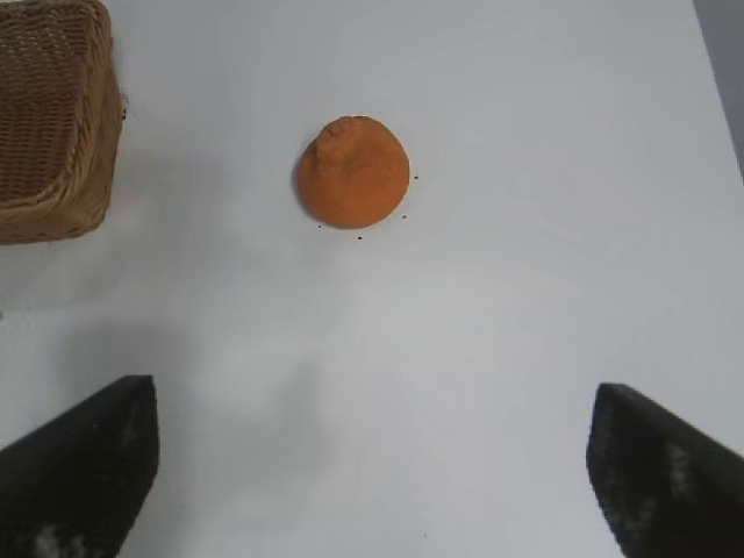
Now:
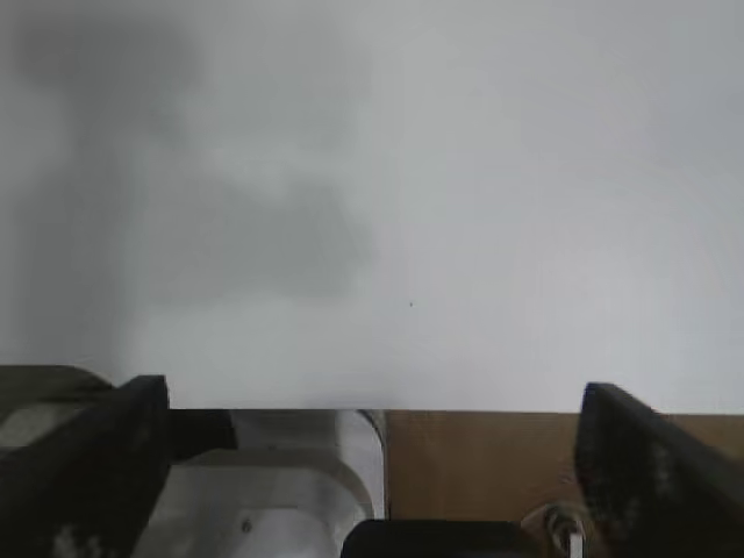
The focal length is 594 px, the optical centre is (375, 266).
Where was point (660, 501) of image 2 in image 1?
on the gripper
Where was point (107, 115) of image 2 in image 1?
[185, 338]
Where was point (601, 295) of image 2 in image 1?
hidden
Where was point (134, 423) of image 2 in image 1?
on the gripper
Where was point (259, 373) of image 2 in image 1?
out of view
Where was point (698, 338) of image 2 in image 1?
out of view
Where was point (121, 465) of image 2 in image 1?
on the gripper
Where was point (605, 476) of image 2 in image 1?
on the gripper
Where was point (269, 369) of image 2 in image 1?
out of view
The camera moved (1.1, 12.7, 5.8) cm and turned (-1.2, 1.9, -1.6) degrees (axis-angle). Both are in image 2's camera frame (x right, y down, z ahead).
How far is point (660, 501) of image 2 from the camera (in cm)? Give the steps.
Match in image 1: it moves with the camera, so can't triangulate
Depth ~ 9.2 cm
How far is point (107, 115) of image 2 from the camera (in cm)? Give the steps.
Match in image 1: (185, 338)
Lens distortion: small
Corrected for the turn = (185, 338) rotated by (1.2, -1.9, 1.6) degrees = (162, 320)
Shift in y = 320 - 115 = 205 px
Pixels from centre = 320 - 266 = 54 px
Depth = (focal length * move down - pixels from centre * move ahead) / shift = (594 * 12.7 - 54 * 5.8) / 205 = (7543.8 - 313.2) / 205 = 7230.6 / 205 = 35.3 cm
